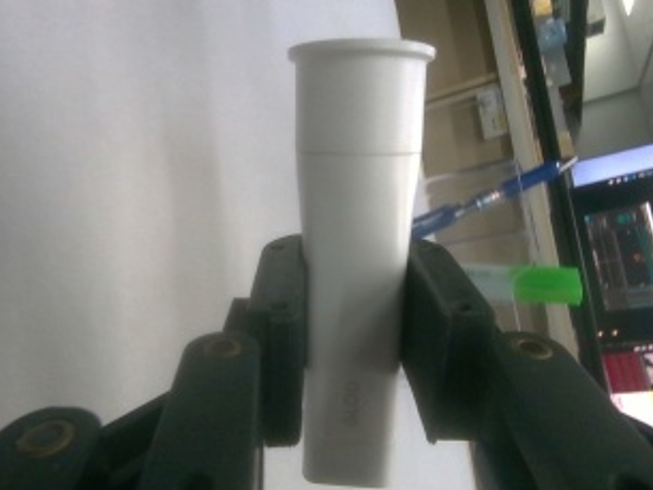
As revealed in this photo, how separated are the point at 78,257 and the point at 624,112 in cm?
472.6

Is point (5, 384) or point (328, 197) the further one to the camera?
point (5, 384)

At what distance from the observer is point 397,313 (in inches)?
3.47

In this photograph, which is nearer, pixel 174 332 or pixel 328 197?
pixel 328 197

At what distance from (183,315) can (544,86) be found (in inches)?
45.40

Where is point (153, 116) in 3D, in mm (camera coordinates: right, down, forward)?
(-61, -45, 162)

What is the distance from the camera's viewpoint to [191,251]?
6.60 inches

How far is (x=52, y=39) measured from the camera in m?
0.13

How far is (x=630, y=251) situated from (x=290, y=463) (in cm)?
182.0

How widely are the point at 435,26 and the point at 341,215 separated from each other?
190.0 cm

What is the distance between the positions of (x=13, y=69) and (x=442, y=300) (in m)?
0.12

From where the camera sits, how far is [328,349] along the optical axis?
89 millimetres

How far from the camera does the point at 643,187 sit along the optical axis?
1638 mm

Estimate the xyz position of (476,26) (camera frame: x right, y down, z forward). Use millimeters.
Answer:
(533, -780, 1669)

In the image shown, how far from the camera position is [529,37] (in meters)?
1.12

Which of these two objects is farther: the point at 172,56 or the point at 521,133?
the point at 521,133

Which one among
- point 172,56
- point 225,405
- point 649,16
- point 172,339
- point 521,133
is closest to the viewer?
point 225,405

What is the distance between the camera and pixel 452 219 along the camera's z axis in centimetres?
28.3

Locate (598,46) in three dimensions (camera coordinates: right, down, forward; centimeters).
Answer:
(232.8, -171.0, 404.1)

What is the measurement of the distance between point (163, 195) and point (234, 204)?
0.132ft

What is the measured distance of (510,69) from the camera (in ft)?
5.19

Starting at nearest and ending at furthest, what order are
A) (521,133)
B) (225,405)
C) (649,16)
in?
(225,405) → (521,133) → (649,16)

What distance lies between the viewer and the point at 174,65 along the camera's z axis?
0.582 ft
